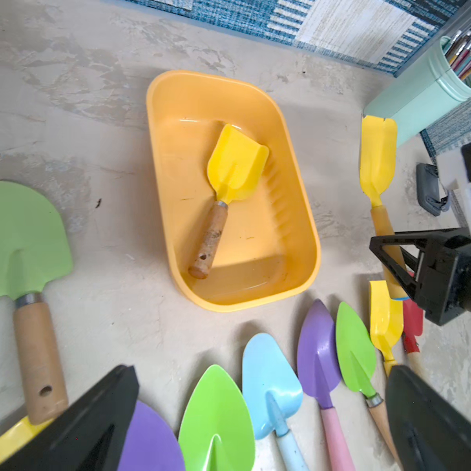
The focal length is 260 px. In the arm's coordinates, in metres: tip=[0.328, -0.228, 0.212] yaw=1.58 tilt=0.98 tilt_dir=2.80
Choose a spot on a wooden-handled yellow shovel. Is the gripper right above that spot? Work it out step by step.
Wooden-handled yellow shovel: at (235, 167)
Spot straight below the gripper: (171, 364)
Error right in the picture: about 0.044 m
Error up in the picture: about 0.207 m
Picture right, in the arm's axes = (cos(yaw), sin(yaw)) = (cos(1.58), sin(1.58)) = (-0.009, 1.000)
Picture up, in the arm's axes = (-sin(yaw), cos(yaw)) = (-1.000, -0.009)
Move = error right * picture right + error up * picture up = 0.044 * (-0.009, 1.000) + 0.207 * (-1.000, -0.009) = (-0.207, 0.042) m
New position = tip + move = (0.328, -0.228) + (-0.207, 0.042) = (0.121, -0.186) m
Length of the move = sqrt((-0.207)^2 + 0.042^2) = 0.211 m
Lined up (within 0.02 m)? 0.211 >= 0.02, so no
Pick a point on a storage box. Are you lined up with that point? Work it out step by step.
Storage box: at (257, 253)
Spot straight below the gripper: (171, 364)
Error right in the picture: about 0.085 m
Error up in the picture: about 0.114 m
Picture right, in the arm's axes = (cos(yaw), sin(yaw)) = (cos(1.58), sin(1.58)) = (-0.009, 1.000)
Picture up, in the arm's axes = (-sin(yaw), cos(yaw)) = (-1.000, -0.009)
Move = error right * picture right + error up * picture up = 0.085 * (-0.009, 1.000) + 0.114 * (-1.000, -0.009) = (-0.115, 0.084) m
New position = tip + move = (0.328, -0.228) + (-0.115, 0.084) = (0.213, -0.144) m
Length of the move = sqrt((-0.115)^2 + 0.084^2) = 0.142 m
Lined up (within 0.02 m)? 0.142 >= 0.02, so no
